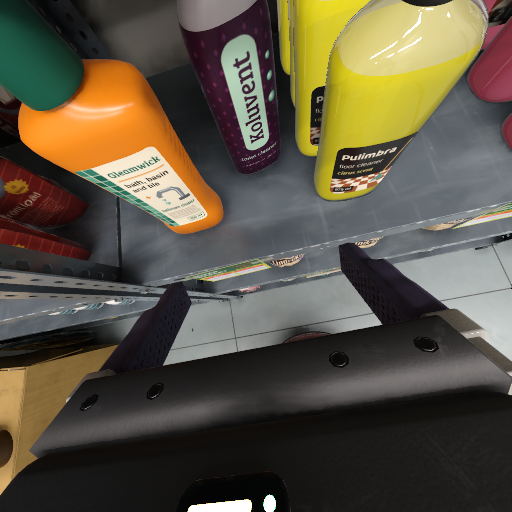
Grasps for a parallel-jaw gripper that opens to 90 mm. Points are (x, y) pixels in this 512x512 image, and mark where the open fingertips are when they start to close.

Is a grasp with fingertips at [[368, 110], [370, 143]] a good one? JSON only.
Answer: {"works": false, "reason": "misses"}

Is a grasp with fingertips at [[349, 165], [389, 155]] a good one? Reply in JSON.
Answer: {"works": false, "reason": "too_narrow"}

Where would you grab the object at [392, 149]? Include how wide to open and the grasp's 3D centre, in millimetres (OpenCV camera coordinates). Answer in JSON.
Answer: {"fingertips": [[328, 167], [414, 149]], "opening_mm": 89, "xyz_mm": [124, -106, 232]}

